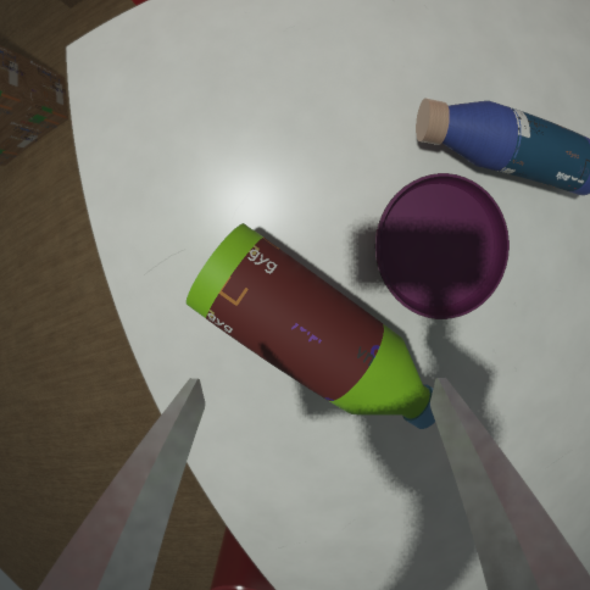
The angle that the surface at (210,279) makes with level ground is 1°.
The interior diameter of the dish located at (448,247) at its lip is 97 mm.
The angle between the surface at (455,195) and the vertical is 89°.
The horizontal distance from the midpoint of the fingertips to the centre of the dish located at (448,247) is 101 mm.
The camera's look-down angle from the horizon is 78°.
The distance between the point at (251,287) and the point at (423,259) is 125 mm.
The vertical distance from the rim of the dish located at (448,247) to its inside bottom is 13 mm.
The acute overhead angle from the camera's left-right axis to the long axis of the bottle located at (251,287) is 36°.
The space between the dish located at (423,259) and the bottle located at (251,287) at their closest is 19 mm.
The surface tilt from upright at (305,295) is 47°.
